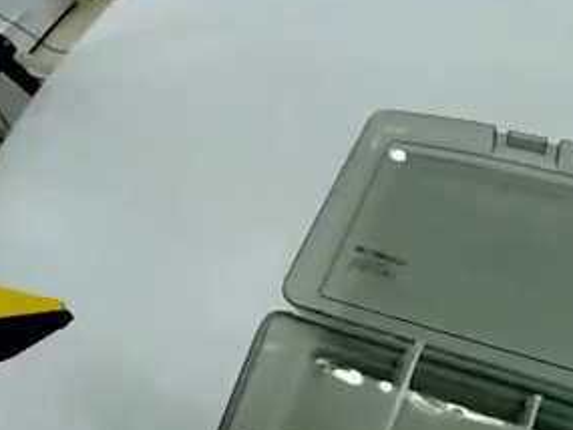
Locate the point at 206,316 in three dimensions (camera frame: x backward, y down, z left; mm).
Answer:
(-234, 56, 46)

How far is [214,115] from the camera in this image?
330 mm

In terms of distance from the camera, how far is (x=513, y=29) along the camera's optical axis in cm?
26.2

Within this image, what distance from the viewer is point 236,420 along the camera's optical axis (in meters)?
0.150

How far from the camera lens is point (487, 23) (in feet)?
0.900

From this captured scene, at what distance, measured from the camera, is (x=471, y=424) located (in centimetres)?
14.9

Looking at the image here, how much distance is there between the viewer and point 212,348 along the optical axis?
8.74 inches

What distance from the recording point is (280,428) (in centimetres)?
17.9

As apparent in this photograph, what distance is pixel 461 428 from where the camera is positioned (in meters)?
0.150

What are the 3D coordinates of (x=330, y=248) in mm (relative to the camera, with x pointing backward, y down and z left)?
(-186, 14, -19)

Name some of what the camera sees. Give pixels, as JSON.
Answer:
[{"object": "clear divider", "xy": [385, 418]}]

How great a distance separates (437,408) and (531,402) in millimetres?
51

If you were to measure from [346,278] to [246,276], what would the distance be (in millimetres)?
76

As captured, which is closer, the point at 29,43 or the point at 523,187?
the point at 523,187

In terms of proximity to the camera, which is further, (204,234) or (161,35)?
(161,35)

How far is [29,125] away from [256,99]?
0.429 meters

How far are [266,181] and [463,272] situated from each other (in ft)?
0.465
